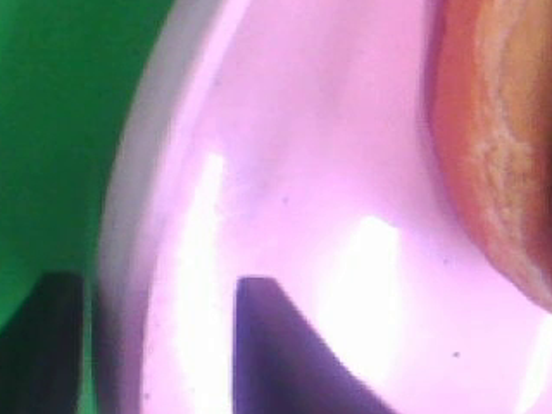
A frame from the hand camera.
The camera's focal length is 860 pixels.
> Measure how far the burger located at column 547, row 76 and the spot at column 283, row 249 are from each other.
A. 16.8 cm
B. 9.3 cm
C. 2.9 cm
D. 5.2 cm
D. 5.2 cm
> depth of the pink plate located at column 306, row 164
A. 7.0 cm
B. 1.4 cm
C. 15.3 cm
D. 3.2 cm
C. 15.3 cm
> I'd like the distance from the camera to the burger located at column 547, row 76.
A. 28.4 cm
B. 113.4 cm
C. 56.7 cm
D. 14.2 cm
D. 14.2 cm
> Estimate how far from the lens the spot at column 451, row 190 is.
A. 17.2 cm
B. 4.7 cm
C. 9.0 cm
A. 17.2 cm
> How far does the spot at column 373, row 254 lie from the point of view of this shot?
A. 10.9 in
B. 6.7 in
B. 6.7 in
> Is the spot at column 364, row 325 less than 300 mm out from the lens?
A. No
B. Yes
B. Yes
